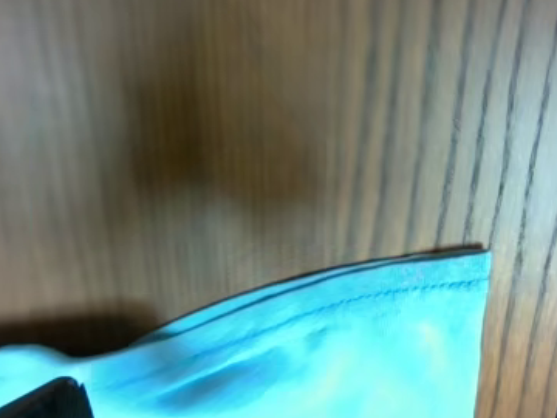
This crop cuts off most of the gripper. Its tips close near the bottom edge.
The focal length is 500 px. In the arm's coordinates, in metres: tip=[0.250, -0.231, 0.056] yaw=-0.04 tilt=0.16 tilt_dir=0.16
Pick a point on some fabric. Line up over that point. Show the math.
Fabric: at (293, 397)
Going straight down, the gripper lands at: (290, 255)
Offset right in the picture ≈ -0.001 m
Offset up in the picture ≈ -0.054 m
Picture right, in the arm's axes = (cos(yaw), sin(yaw)) = (cos(-0.04), sin(-0.04)) = (0.999, -0.040)
Picture up, in the arm's axes = (-sin(yaw), cos(yaw)) = (0.040, 0.999)
Move = offset right × picture right + offset up × picture up = -0.001 × (0.999, -0.040) + (-0.054) × (0.040, 0.999) = (-0.003, -0.054) m
Goal = tip + move = (0.250, -0.231) + (-0.003, -0.054) = (0.247, -0.285) m
Distance to move = √((-0.003)² + (-0.054)²) = 0.054 m
Lined up to begin with (within 0.02 m)? 0.054 ≥ 0.02, so no
